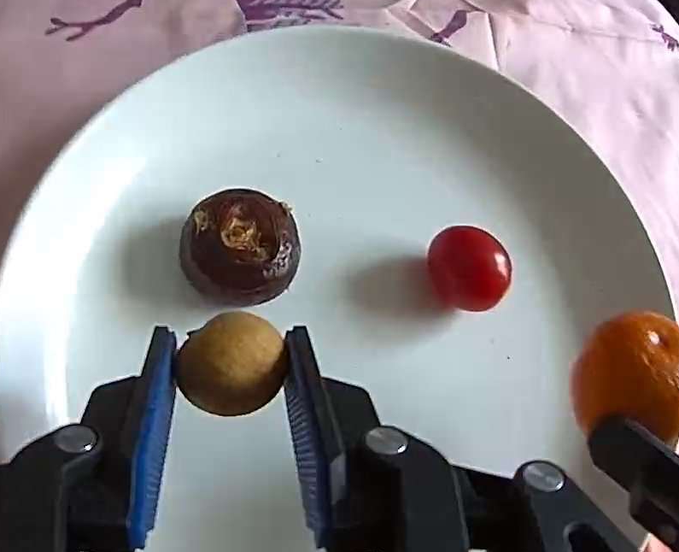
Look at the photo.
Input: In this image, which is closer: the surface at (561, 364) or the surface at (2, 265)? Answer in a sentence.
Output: The surface at (2, 265) is nearer.
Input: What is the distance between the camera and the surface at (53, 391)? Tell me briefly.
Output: About 5.5 inches.
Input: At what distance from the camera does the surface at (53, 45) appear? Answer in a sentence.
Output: Its depth is about 7.7 inches.
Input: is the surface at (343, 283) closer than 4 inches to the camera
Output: No.
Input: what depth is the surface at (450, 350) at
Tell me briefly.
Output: 7.6 inches.
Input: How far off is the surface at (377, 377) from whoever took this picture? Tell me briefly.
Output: Looks like 7.2 inches.
